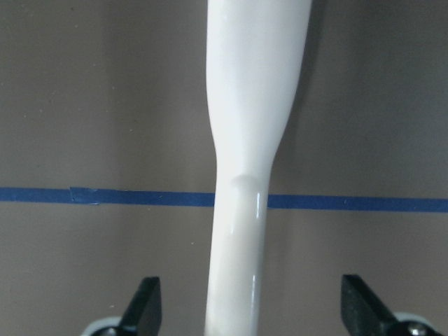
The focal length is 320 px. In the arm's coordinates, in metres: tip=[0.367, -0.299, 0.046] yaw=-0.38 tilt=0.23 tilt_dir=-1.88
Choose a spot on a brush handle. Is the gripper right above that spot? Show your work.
Brush handle: pixel (246, 210)
Spot straight below the gripper: (250, 287)
Offset right in the image ≈ -0.003 m
Offset up in the image ≈ 0.046 m
Image right, in the arm's axes = (cos(yaw), sin(yaw)) = (cos(-0.38), sin(-0.38)) = (0.929, -0.371)
Image up, in the arm's axes = (-sin(yaw), cos(yaw)) = (0.371, 0.929)
Move = offset right × image right + offset up × image up = -0.003 × (0.929, -0.371) + 0.046 × (0.371, 0.929) = (0.014, 0.044) m
New position = tip + move = (0.367, -0.299) + (0.014, 0.044) = (0.381, -0.255) m
Distance to move = √(0.014² + 0.044²) = 0.046 m
Lined up (within 0.02 m)? 0.046 ≥ 0.02, so no
